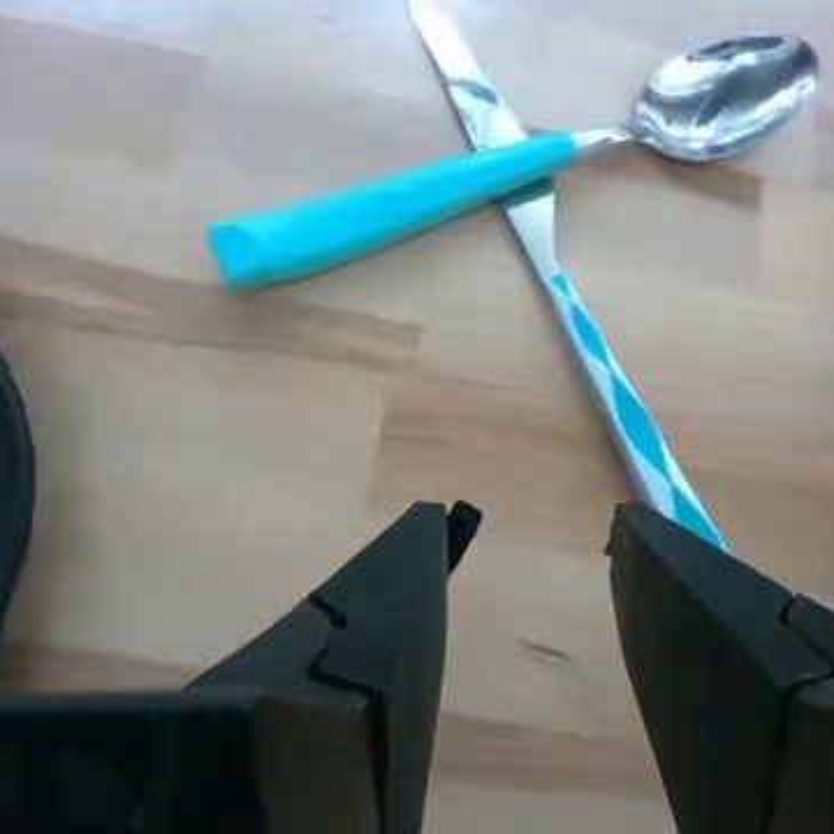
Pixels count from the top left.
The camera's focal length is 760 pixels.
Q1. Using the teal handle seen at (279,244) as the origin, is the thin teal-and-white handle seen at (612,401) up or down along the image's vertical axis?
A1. Down

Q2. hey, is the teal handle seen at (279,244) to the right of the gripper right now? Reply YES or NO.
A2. NO

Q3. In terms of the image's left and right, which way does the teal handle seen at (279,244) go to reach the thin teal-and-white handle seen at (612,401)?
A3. Right

